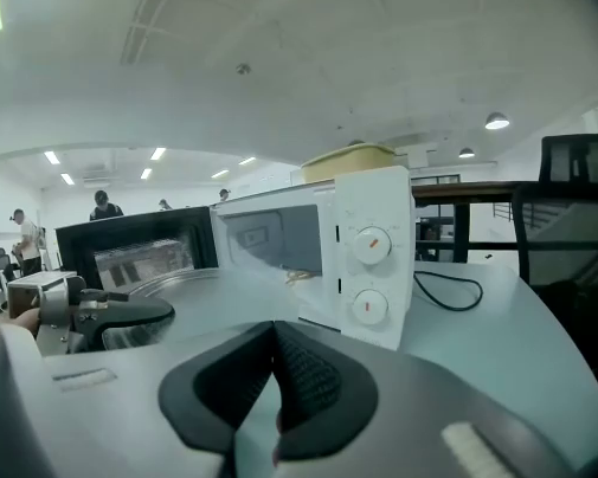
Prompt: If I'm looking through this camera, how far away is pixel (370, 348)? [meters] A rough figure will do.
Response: ~0.08 meters

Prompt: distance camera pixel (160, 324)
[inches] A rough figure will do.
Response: ~6 inches

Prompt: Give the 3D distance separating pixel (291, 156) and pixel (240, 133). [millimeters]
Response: ~1370 millimeters

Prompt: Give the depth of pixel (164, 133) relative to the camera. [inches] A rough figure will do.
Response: ~78 inches

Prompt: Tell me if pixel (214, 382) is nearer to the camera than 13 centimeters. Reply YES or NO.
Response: YES

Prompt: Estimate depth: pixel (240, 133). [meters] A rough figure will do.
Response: ~2.76 meters

